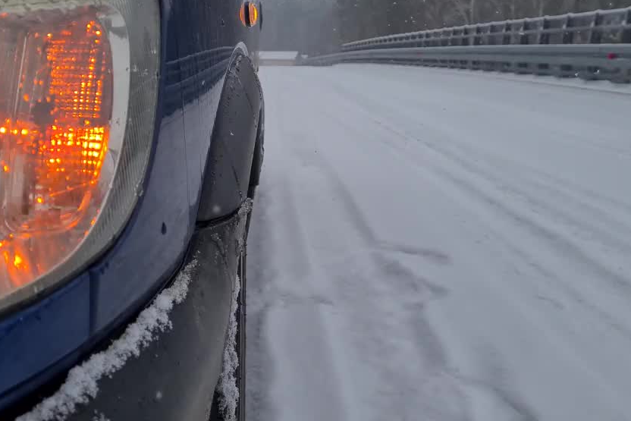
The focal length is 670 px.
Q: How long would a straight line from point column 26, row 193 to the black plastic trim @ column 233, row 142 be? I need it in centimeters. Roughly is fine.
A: 53
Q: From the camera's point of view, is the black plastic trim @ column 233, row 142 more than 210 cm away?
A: no
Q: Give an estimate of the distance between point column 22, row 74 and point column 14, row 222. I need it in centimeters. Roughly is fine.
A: 15
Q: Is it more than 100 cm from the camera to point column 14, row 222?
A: no
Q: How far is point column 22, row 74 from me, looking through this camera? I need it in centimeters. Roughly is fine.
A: 69
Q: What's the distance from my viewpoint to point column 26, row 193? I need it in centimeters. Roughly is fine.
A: 70
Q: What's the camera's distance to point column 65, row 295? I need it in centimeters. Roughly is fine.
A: 68
